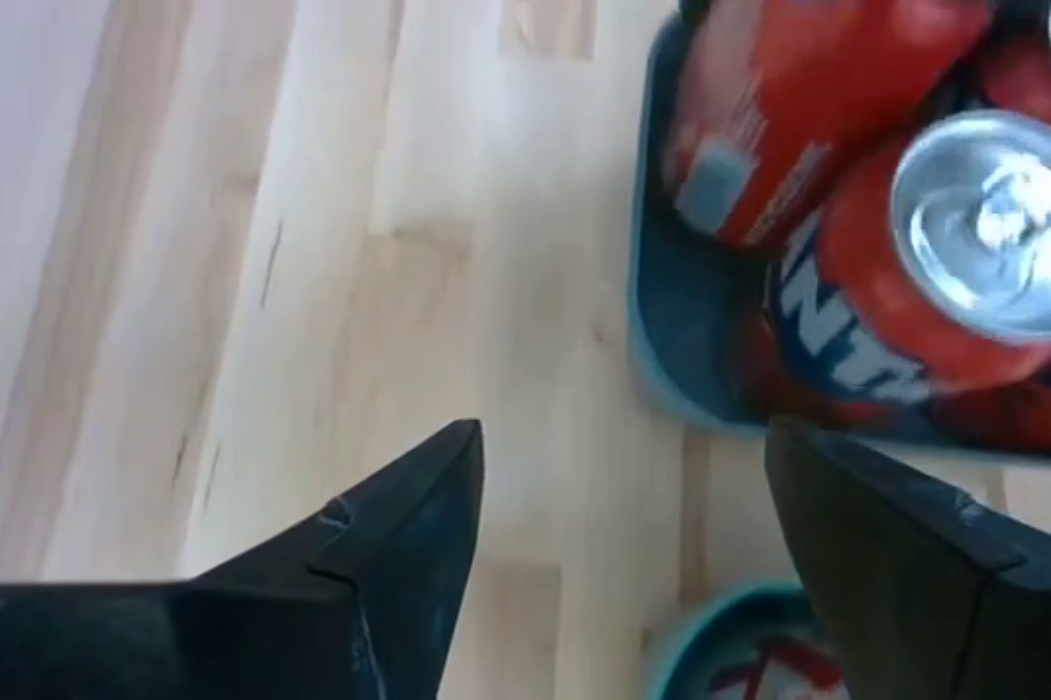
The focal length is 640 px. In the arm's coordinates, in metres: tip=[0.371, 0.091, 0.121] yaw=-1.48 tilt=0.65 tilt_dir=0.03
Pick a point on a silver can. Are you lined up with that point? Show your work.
Silver can: at (1008, 218)
Going straight down, the gripper lands at: (597, 497)
Gap right in the picture: about 0.083 m
Gap up in the picture: about 0.053 m
Picture right, in the arm's axes = (cos(yaw), sin(yaw)) = (cos(-1.48), sin(-1.48)) = (0.091, -0.996)
Picture up, in the arm's axes = (-sin(yaw), cos(yaw)) = (0.996, 0.091)
Move = gap right * picture right + gap up * picture up = 0.083 * (0.091, -0.996) + 0.053 * (0.996, 0.091) = (0.060, -0.078) m
Goal = tip + move = (0.371, 0.091) + (0.060, -0.078) = (0.431, 0.013) m
Length of the move = sqrt(0.060^2 + (-0.078)^2) = 0.098 m
Lined up (within 0.02 m)? 0.098 >= 0.02, so no
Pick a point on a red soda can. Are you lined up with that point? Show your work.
Red soda can: at (951, 265)
Going straight down, the gripper lands at: (597, 497)
Gap right in the picture: about 0.068 m
Gap up in the picture: about 0.041 m
Picture right, in the arm's axes = (cos(yaw), sin(yaw)) = (cos(-1.48), sin(-1.48)) = (0.091, -0.996)
Picture up, in the arm's axes = (-sin(yaw), cos(yaw)) = (0.996, 0.091)
Move = gap right * picture right + gap up * picture up = 0.068 * (0.091, -0.996) + 0.041 * (0.996, 0.091) = (0.047, -0.064) m
Goal = tip + move = (0.371, 0.091) + (0.047, -0.064) = (0.418, 0.027) m
Length of the move = sqrt(0.047^2 + (-0.064)^2) = 0.079 m
Lined up (within 0.02 m)? 0.079 >= 0.02, so no
